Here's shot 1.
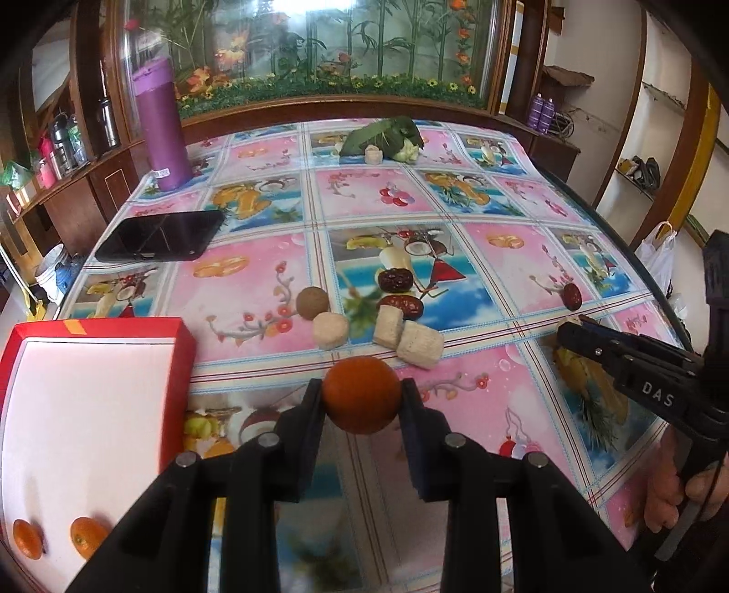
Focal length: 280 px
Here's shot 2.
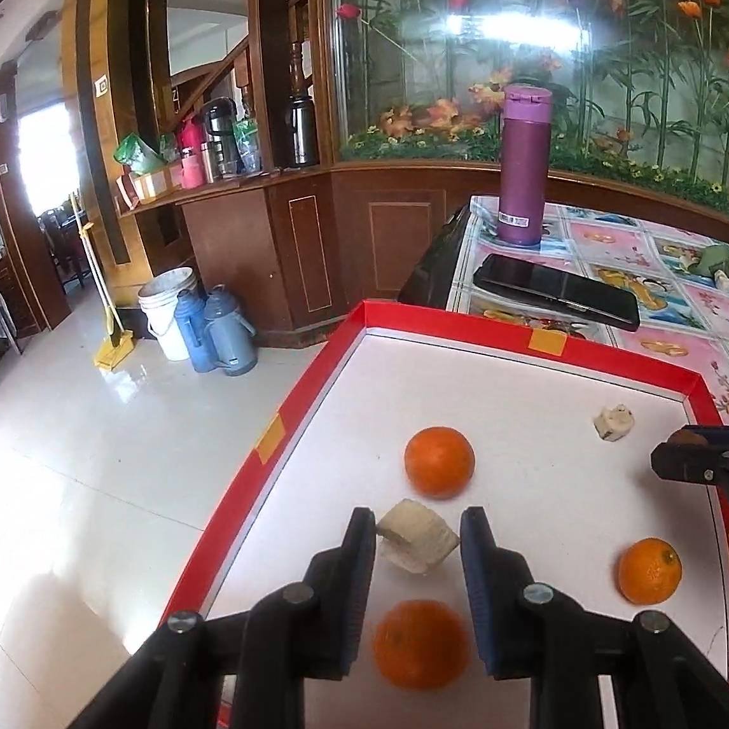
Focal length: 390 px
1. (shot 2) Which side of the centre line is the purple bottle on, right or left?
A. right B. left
A
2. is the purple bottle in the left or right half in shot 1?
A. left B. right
A
